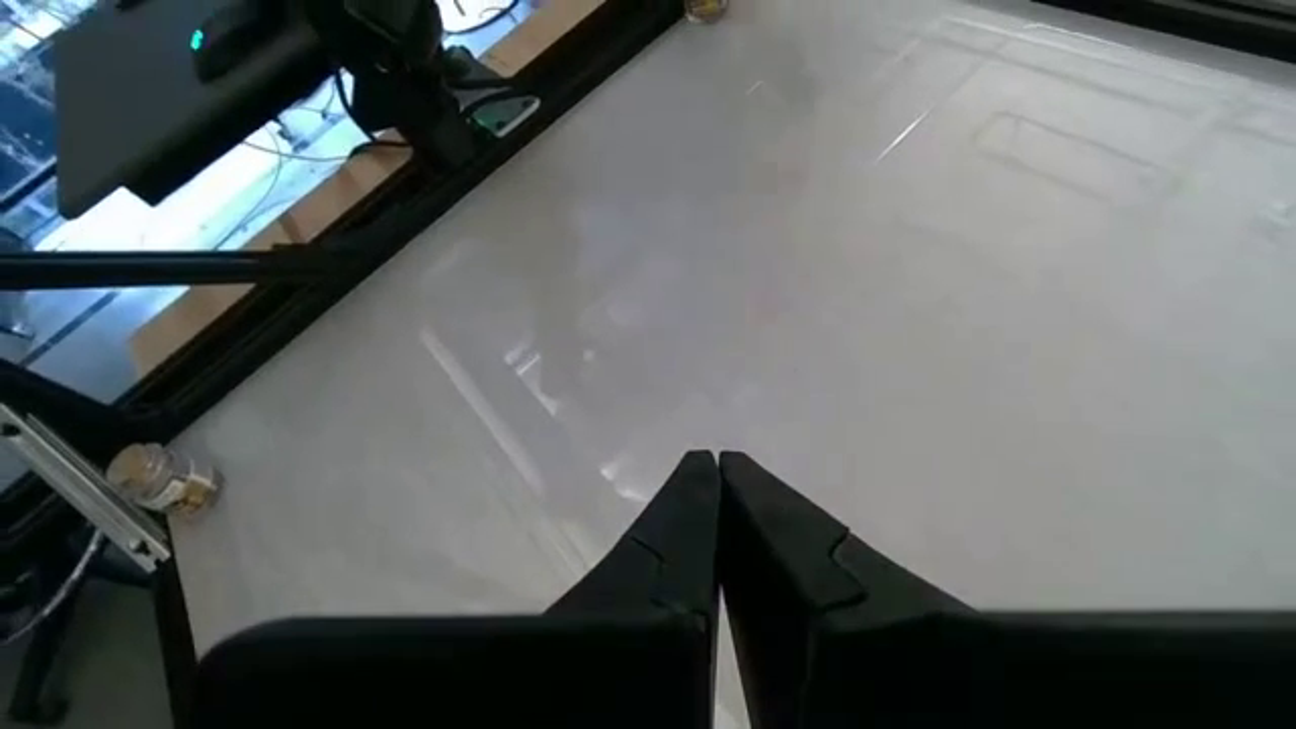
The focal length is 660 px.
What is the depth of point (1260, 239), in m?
0.333
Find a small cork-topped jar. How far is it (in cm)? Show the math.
Location: (154, 474)
Opposite edges: (150, 508), (177, 451)
Apparent size = √((177 − 150)² + (508 − 451)²) = 63 px
Physical size ≈ 4.1 cm
Distance from the camera = focal length × physical size / apparent size = 660 × 4.1 / 63 = 43.0 cm
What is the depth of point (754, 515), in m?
0.080
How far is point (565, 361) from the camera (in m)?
0.451
